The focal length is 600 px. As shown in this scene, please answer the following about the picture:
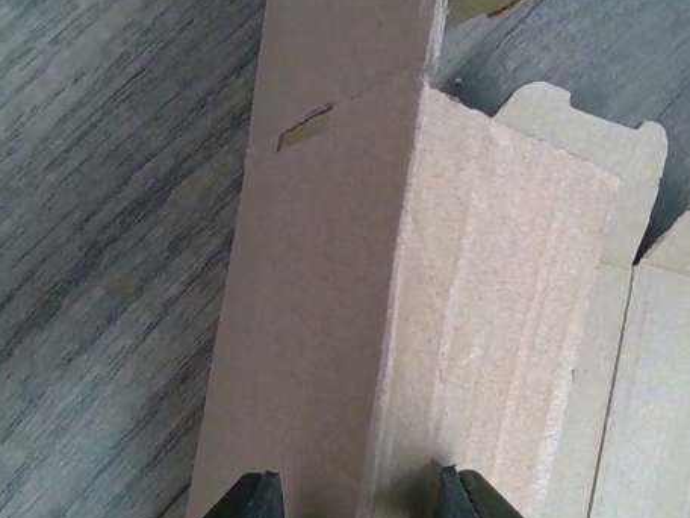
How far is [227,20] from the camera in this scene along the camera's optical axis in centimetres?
16.5

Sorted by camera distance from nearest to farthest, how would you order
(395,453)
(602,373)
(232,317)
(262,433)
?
(395,453), (262,433), (232,317), (602,373)

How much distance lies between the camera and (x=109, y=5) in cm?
15.5

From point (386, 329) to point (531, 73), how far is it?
14.7 centimetres

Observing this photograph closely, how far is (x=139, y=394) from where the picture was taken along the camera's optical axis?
15.7 centimetres

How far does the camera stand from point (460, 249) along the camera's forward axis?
86mm

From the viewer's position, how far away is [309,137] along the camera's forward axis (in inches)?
4.51

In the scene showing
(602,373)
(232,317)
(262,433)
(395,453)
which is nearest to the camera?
(395,453)

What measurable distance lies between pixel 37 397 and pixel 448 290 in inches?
4.60

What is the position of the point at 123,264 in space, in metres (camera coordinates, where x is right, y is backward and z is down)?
(-0.058, -0.156, 0.002)

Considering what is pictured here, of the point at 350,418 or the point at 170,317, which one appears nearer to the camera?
the point at 350,418

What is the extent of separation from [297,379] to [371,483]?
0.03 m

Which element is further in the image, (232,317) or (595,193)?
(232,317)

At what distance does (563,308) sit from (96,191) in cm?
11.8

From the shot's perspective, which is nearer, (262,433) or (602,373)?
(262,433)

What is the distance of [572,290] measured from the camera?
9.7 cm

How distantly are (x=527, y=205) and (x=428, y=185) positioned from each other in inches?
0.74

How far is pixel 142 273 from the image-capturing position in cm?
15.8

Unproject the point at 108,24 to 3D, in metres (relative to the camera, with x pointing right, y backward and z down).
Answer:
(-0.061, -0.155, -0.060)

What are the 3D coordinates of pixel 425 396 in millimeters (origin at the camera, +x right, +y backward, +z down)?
(12, -85, 20)

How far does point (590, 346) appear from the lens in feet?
0.66

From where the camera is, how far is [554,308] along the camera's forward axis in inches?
3.78

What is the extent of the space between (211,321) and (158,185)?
3.9 cm
